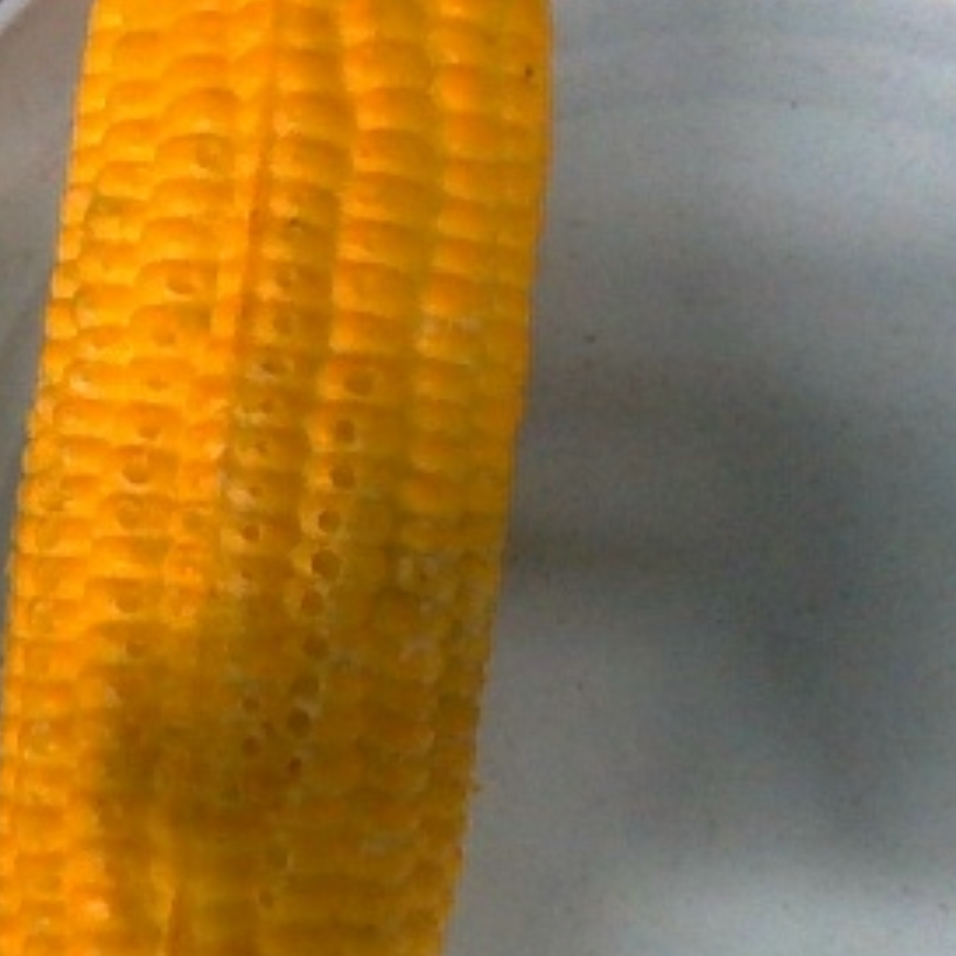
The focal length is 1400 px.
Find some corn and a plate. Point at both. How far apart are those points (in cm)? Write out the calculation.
Corn: at (267, 442), depth ≈ 12.1 cm
Plate: at (954, 478), depth ≈ 15.5 cm
Difference across the image ≈ 7.7 cm
Depth difference = 15.5 − 12.1 = 3.4 cm
Distance = √(difference across the image² + depth difference²) = √(7.7² + 3.4²) = 8.4 cm
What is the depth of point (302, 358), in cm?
12.3
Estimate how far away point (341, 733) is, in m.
0.121
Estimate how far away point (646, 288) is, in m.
0.163
